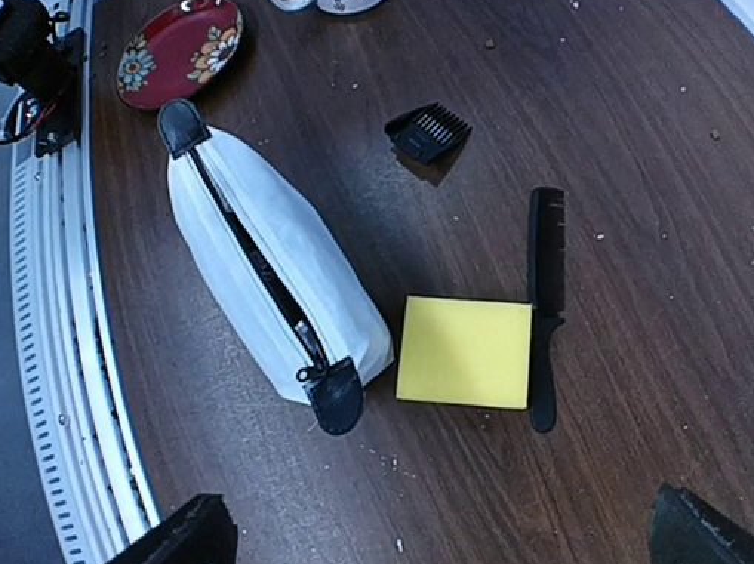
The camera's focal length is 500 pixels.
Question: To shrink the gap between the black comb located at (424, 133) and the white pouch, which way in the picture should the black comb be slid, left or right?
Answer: left

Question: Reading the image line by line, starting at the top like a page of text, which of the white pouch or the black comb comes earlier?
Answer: the black comb

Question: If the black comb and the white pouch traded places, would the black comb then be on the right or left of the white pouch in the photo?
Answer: left

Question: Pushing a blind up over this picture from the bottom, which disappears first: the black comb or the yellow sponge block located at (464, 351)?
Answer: the yellow sponge block

